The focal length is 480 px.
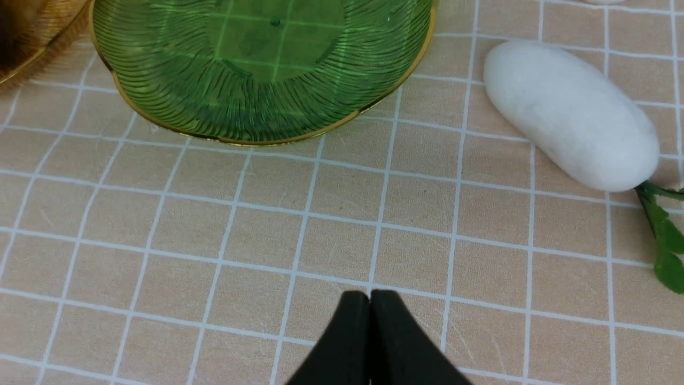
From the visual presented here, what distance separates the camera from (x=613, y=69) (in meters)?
0.36

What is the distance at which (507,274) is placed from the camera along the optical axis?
0.31m

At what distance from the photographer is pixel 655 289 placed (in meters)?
0.31

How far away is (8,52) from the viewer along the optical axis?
1.153 ft

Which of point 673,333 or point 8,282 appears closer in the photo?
point 673,333

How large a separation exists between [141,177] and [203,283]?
0.297 ft

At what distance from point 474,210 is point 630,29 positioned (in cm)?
19.2

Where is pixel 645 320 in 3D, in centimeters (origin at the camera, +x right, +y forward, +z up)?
(18.7, 30.1, -7.6)

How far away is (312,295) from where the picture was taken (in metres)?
0.31

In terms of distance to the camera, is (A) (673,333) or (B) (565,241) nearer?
(A) (673,333)

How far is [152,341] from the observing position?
30.9 centimetres

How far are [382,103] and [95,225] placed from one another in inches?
8.56

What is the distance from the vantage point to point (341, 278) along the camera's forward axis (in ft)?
1.03

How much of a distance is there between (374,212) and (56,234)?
217 millimetres

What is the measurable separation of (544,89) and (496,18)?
0.09 m

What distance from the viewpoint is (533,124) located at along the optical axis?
321 mm

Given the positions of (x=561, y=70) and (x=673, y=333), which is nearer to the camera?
(x=673, y=333)

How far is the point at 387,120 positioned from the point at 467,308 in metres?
0.14

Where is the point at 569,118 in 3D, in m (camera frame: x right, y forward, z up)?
(0.143, 0.308, 0.051)

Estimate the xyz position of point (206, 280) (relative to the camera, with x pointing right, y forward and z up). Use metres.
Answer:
(-0.090, 0.319, -0.054)

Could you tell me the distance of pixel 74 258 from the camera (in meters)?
0.33
